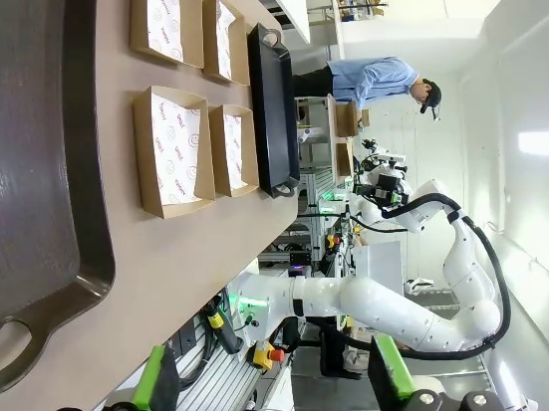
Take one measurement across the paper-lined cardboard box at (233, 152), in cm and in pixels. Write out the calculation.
True span ~ 15.9 cm
Opposite edges: (230, 104), (237, 195)
Apparent span = sqrt((237 - 230)**2 + (195 - 104)**2) = 91 px
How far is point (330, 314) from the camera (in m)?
0.986
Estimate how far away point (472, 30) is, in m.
3.600
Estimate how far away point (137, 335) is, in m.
0.360
